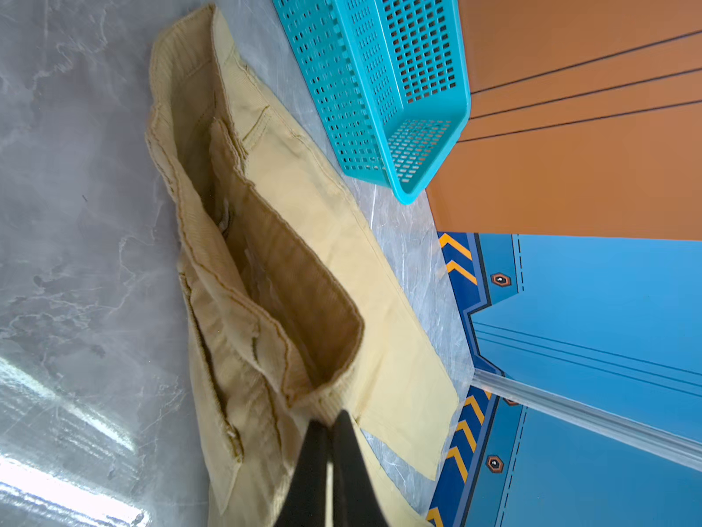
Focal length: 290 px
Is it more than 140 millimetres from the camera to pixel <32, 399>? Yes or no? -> Yes.
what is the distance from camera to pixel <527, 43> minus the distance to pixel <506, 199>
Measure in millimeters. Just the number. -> -168
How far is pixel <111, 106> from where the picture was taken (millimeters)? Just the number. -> 213
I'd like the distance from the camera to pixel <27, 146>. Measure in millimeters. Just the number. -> 181
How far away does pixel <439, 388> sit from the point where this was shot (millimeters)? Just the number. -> 772
